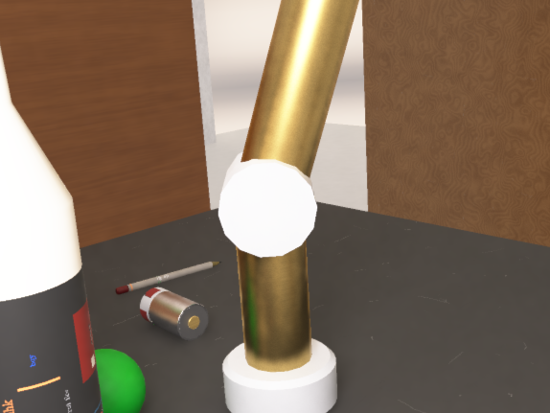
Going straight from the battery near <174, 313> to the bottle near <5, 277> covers 29.9 centimetres.
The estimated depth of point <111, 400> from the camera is 48.1 centimetres.
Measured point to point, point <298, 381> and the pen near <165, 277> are 32.4 centimetres apart.
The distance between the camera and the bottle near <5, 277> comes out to 34.4 centimetres.
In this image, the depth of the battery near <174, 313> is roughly 63.5 centimetres.
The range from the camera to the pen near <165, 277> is 78.6 centimetres.
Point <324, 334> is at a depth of 63.8 centimetres.
